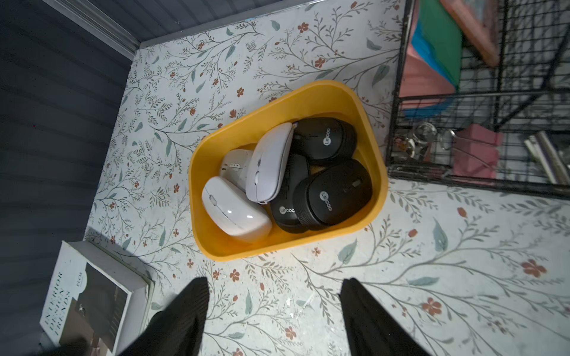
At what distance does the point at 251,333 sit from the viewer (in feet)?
0.921

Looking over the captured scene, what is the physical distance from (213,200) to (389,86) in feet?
0.912

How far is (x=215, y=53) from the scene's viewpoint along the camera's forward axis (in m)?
0.425

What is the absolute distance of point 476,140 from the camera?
193mm

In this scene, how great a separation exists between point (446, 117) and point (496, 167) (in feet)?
0.215

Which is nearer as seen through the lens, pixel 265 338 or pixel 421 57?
pixel 421 57

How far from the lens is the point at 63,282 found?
0.423 meters

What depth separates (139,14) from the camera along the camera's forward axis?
0.483 m

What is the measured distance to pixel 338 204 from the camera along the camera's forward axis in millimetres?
217

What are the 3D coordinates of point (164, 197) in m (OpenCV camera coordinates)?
(-0.227, 0.044, 0.408)

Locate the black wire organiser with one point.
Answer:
[463,181]

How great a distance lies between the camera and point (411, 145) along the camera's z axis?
21.8cm

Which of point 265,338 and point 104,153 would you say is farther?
point 104,153

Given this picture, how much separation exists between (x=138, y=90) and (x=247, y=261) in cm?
51.1

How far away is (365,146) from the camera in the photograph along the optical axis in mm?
226

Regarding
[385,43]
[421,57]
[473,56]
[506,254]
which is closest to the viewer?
[421,57]

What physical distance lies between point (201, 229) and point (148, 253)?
0.204 meters

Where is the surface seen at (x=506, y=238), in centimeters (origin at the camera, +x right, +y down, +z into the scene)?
(22.4, 5.8, 19.3)
